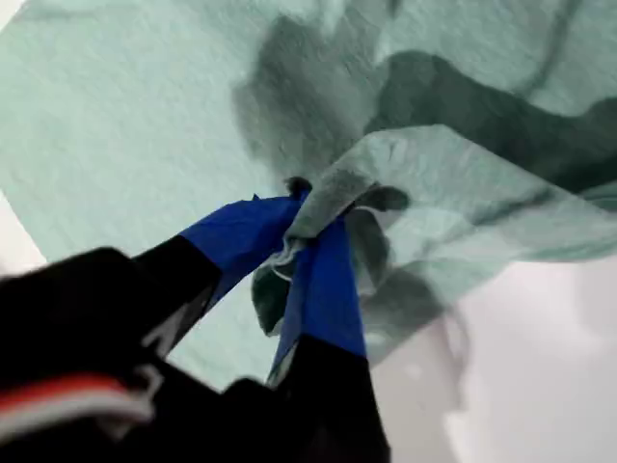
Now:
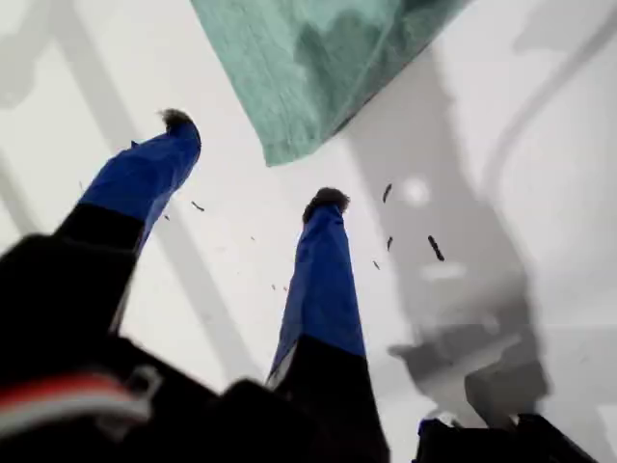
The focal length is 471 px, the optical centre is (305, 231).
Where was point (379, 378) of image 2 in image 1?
out of view
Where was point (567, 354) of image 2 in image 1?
out of view
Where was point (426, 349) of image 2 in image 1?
out of view
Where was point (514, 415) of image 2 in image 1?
out of view
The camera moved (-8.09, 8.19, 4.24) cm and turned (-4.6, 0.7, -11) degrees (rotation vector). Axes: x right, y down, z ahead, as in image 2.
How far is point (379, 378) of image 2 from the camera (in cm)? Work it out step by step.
In image 1: out of view, so can't triangulate
Depth by eye ~ 30.2 cm
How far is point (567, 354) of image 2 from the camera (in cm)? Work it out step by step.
In image 1: out of view, so can't triangulate
Depth by eye ~ 24.3 cm
